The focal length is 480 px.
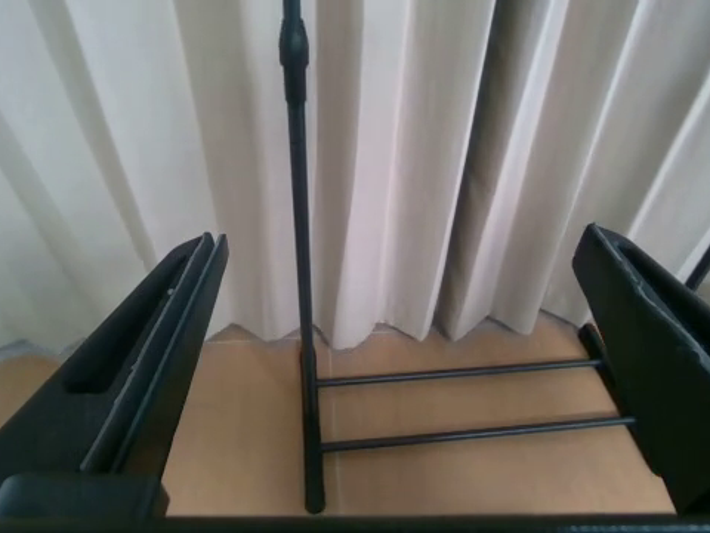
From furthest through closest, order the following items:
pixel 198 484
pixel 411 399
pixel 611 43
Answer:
pixel 411 399 → pixel 198 484 → pixel 611 43

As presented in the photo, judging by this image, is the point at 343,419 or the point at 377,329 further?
the point at 377,329

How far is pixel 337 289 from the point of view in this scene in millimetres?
1072

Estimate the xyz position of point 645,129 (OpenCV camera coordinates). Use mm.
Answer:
(569, -268, 926)

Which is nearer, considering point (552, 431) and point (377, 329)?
point (552, 431)

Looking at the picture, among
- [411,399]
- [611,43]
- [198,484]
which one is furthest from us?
[411,399]

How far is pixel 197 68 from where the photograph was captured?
78.4cm

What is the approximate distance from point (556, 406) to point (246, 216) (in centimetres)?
83.9

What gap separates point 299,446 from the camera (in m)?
1.051

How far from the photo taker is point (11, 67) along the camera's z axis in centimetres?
74.8

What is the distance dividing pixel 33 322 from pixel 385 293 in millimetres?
834

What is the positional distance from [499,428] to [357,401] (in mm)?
331

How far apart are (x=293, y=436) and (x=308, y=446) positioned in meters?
0.058

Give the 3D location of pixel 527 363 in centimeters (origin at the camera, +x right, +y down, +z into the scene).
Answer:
(44.2, 24.8, 122.6)

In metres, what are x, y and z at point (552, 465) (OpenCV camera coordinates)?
(0.429, 0.433, 1.033)

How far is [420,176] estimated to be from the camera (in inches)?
37.11

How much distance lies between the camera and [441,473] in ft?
3.341

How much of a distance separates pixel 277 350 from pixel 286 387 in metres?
0.116

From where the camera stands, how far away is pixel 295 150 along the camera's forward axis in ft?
2.119

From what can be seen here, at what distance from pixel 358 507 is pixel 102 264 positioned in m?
0.736

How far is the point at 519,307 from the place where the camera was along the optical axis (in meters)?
1.215

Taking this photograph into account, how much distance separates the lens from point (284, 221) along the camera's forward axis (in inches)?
38.82

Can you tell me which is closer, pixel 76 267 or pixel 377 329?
pixel 76 267
